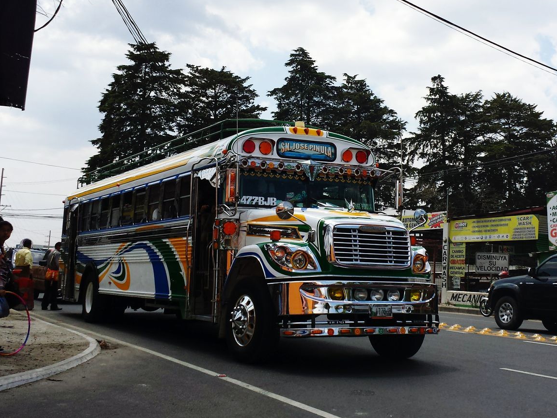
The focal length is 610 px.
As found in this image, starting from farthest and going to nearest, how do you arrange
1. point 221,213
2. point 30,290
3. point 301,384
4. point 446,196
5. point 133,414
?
point 446,196, point 30,290, point 221,213, point 301,384, point 133,414

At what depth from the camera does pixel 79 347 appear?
9.40 metres

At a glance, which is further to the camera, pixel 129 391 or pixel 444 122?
pixel 444 122

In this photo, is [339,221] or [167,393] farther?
[339,221]

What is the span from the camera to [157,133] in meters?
43.8

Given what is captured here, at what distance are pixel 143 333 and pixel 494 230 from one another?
19.8 metres

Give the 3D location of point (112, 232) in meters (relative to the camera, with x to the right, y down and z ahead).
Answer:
(-3.63, 0.51, 13.38)

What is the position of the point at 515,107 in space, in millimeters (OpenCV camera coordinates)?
(22112, -9499, 57549)

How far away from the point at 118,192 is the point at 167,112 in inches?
1257

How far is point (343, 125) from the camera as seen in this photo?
168 ft

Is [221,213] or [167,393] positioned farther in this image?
[221,213]

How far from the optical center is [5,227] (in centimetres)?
883

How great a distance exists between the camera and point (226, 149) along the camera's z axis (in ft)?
30.1

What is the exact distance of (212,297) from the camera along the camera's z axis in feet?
30.2

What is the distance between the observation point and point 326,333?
294 inches

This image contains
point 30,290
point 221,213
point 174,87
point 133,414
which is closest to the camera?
point 133,414

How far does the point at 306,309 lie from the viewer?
7.50 metres

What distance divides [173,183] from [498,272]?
757 inches

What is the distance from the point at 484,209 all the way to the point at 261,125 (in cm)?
4558

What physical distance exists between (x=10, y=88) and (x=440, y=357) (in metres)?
7.49

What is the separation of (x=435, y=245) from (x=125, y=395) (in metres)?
28.8

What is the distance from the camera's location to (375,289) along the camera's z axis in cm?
795

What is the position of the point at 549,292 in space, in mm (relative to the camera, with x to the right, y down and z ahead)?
(6435, 1989, 14679)
